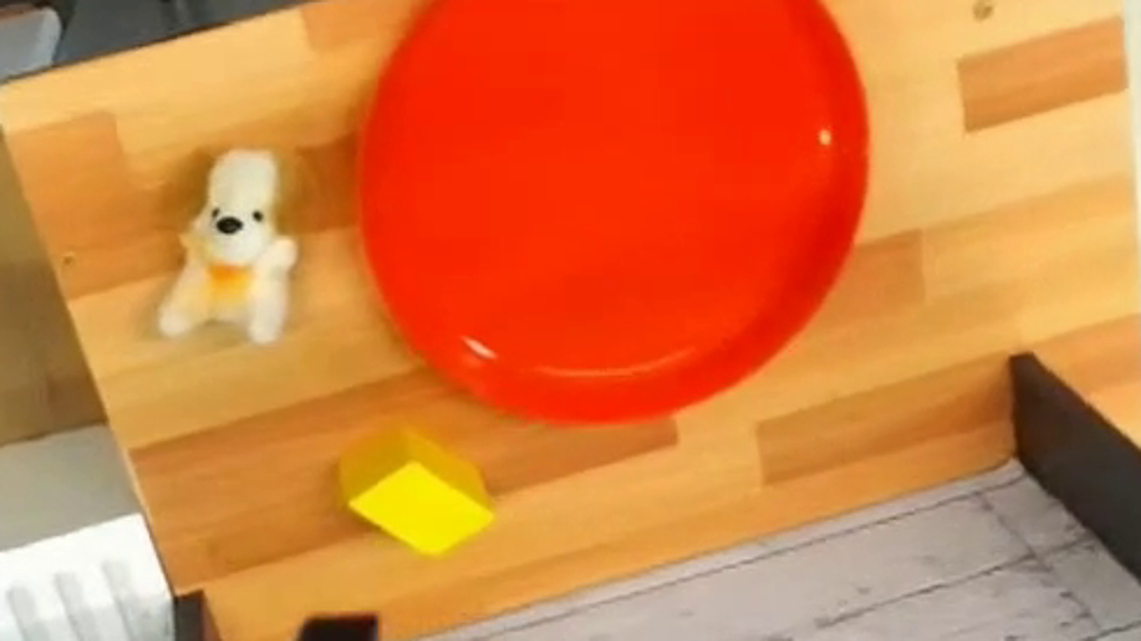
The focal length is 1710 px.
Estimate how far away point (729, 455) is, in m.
0.645
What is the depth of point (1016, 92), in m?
0.612
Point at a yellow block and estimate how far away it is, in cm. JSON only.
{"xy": [414, 488], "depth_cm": 58.6}
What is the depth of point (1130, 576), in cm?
59.0
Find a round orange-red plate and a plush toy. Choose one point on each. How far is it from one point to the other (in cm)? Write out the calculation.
Round orange-red plate: pixel (612, 145), depth ≈ 59.7 cm
Plush toy: pixel (239, 250), depth ≈ 56.2 cm
Offset across the image ≈ 13.0 cm
Depth offset = 59.7 - 56.2 = 3.5 cm
Distance = √(offset across the image² + depth offset²) = √(13.0² + 3.5²) = 13.5 cm
